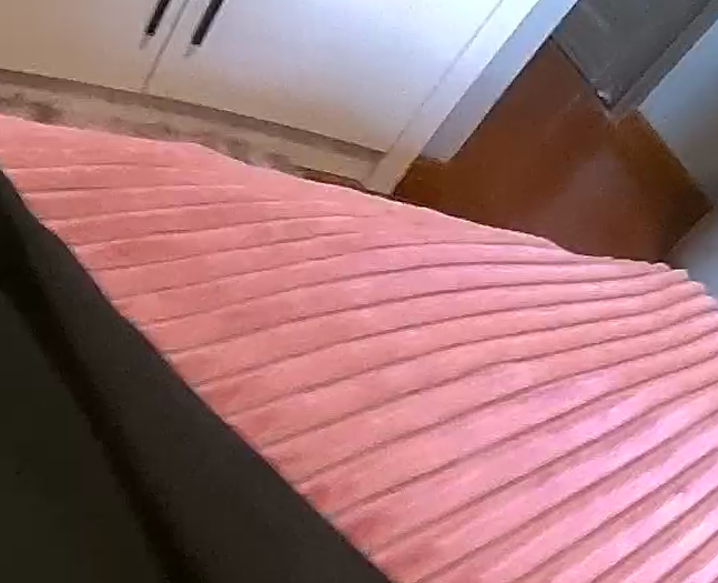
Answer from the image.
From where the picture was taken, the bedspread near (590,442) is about 25.5 centimetres away.
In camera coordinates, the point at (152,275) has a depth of 20.7 centimetres.
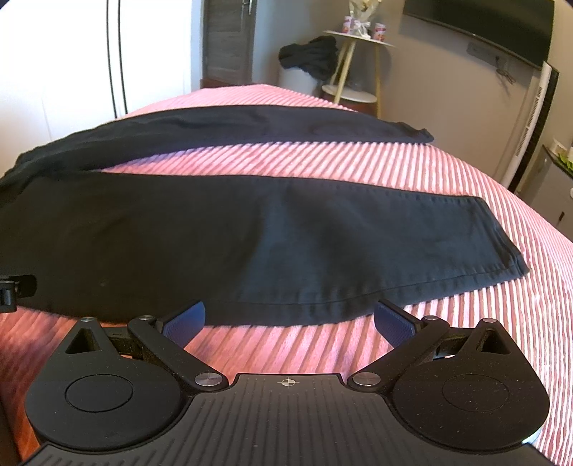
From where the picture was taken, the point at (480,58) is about 106.8 centimetres away.
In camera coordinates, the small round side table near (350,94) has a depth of 162.4 centimetres.
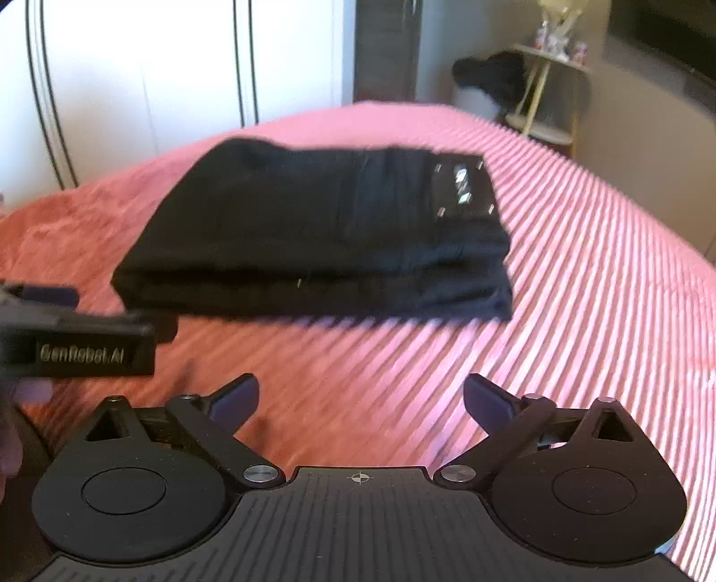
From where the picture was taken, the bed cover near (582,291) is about 28.6 centimetres away.
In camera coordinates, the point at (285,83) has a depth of 123.8 centimetres.
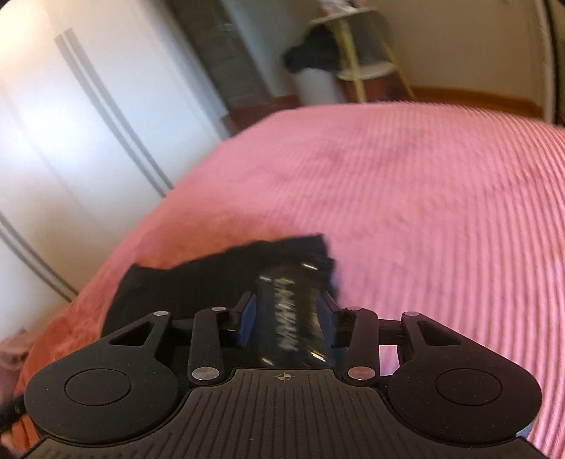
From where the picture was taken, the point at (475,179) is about 26.9 centimetres away.
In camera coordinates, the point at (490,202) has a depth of 23.8 centimetres.
